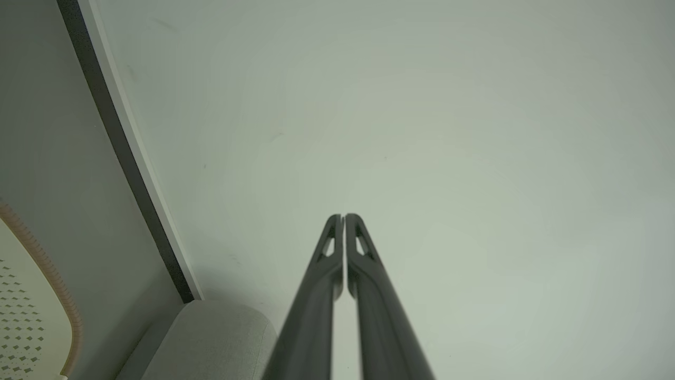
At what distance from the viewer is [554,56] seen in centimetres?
41.0

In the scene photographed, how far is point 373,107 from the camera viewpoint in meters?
0.457

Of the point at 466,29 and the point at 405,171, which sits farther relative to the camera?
the point at 405,171

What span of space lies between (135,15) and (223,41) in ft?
0.481

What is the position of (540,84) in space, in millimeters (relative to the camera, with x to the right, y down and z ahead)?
(353, -202, 431)

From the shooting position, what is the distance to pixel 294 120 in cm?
47.1

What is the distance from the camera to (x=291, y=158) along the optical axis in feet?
1.651

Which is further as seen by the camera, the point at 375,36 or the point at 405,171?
the point at 405,171

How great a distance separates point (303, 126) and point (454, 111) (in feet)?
0.897

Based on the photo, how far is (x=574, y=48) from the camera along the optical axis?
404mm

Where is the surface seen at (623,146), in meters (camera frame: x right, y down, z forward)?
(0.560, -0.107, 0.473)

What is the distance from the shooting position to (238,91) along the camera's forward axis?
17.57 inches

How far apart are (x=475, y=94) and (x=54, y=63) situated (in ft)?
2.290

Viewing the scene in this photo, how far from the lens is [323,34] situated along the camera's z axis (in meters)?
0.406

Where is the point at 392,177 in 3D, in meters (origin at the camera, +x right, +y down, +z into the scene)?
(0.112, -0.049, 0.521)

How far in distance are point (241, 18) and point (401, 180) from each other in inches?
15.58

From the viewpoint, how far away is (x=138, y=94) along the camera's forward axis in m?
0.450

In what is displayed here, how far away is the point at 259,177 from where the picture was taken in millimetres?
524

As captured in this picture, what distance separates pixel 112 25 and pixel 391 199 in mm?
583

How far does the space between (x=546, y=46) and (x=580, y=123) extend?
0.164m
